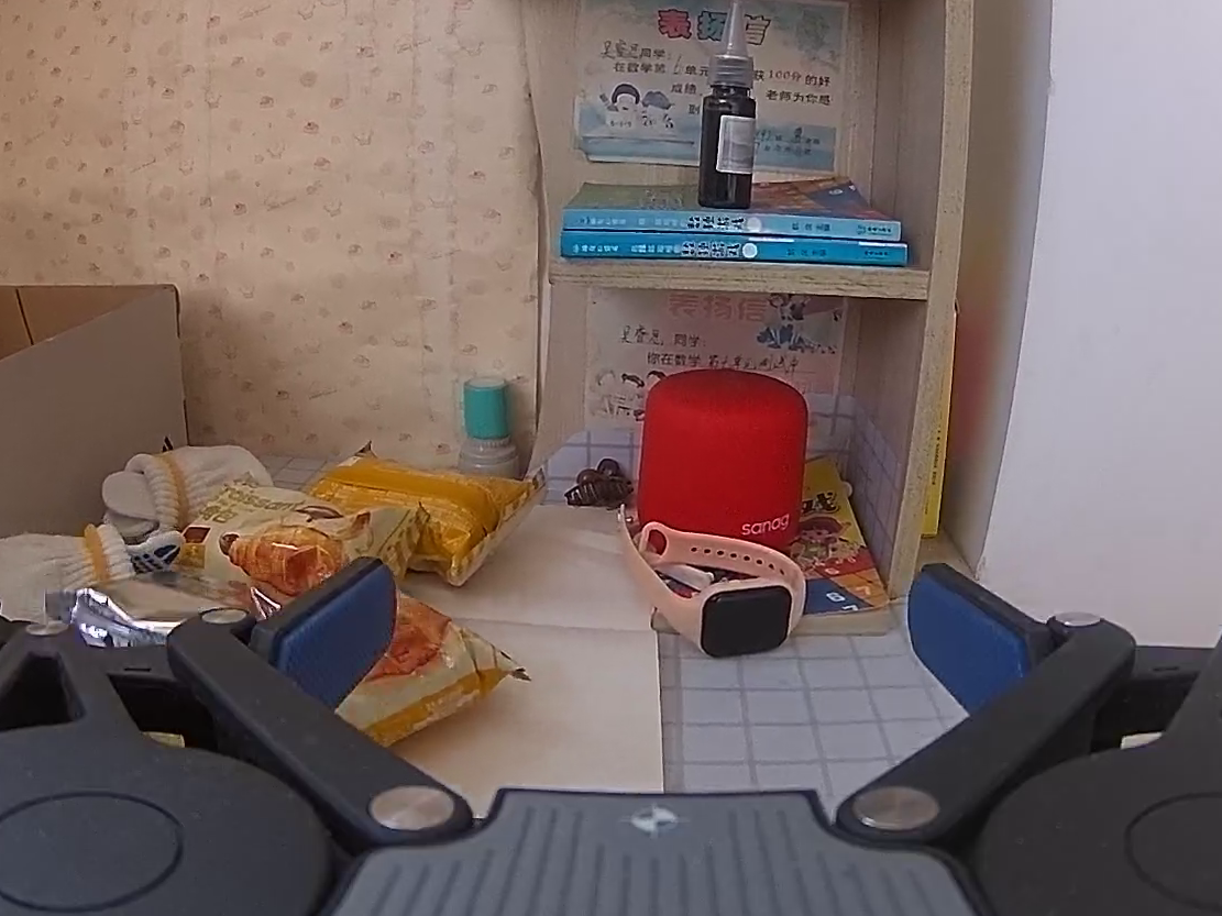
Is the pink smartwatch broader than 32mm?
A) Yes B) No
A
Image question: is the dark dropper bottle up or down from the red speaker?
A) down B) up
B
To be placed on the dark dropper bottle, does the pink smartwatch have to go down or up in the frame?
A) up B) down
A
Is the red speaker narrow enough for fingers limited to a 52mm opening?
A) Yes B) No
B
